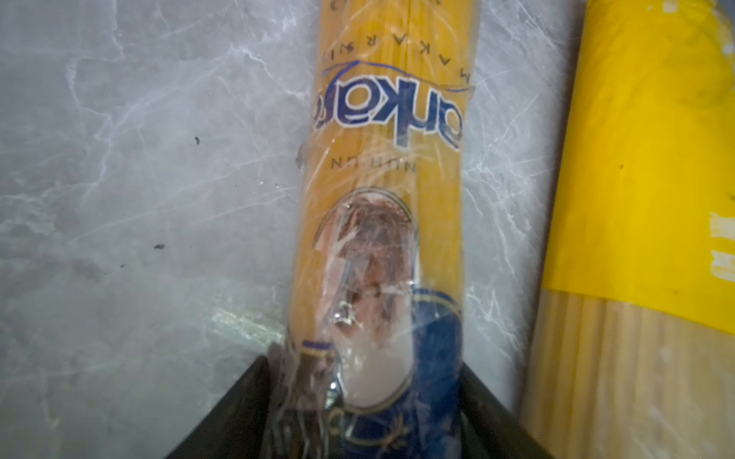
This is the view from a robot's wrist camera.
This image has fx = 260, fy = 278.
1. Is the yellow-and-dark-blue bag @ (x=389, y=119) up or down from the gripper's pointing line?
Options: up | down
up
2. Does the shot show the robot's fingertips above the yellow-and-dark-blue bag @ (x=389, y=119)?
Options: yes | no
no
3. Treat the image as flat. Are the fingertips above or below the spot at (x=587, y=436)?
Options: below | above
above
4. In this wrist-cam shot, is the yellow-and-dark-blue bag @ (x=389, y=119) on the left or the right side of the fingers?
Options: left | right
right
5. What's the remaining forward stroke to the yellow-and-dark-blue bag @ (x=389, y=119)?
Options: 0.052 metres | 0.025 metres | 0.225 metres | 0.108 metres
0.025 metres
